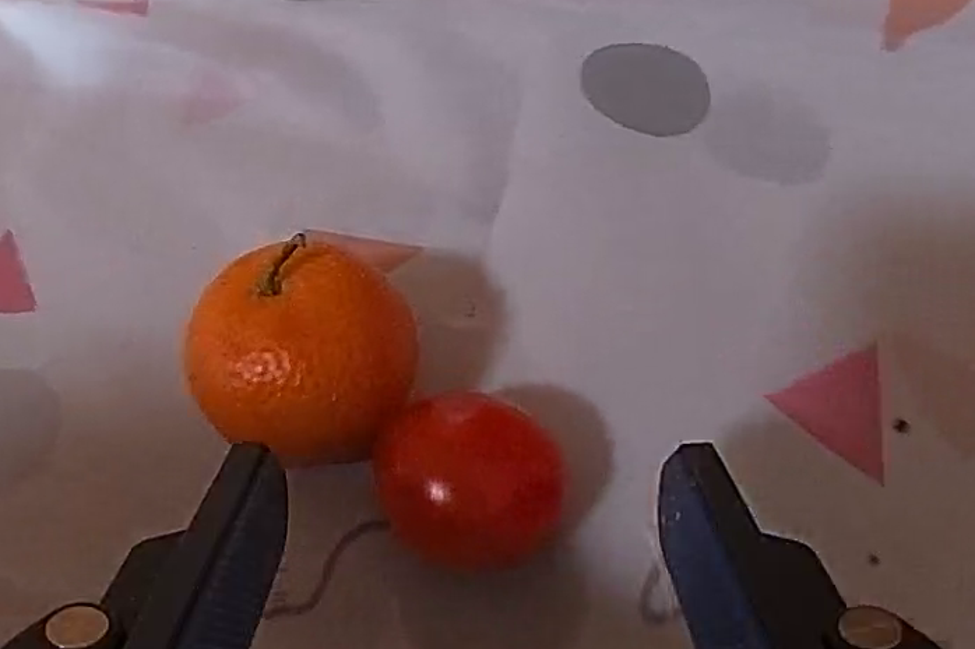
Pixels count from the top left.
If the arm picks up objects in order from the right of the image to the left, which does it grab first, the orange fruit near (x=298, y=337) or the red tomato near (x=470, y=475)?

the red tomato

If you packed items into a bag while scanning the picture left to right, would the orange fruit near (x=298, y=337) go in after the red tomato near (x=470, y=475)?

no

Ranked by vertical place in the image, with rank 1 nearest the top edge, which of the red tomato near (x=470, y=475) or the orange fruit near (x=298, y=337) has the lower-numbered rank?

the orange fruit

